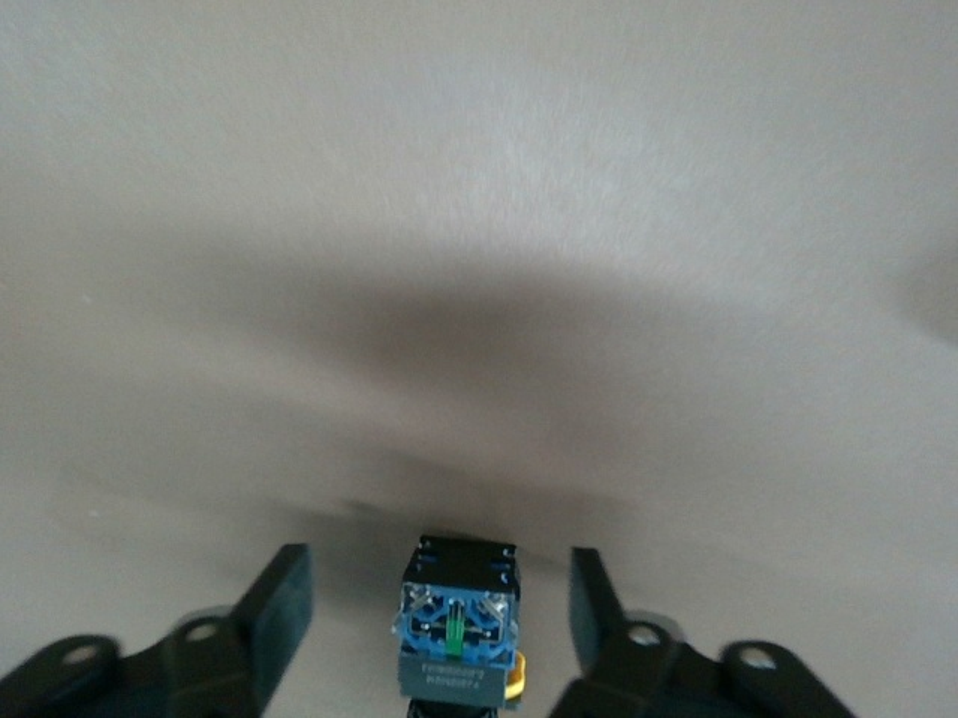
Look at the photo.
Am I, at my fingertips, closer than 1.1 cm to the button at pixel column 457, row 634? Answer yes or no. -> no
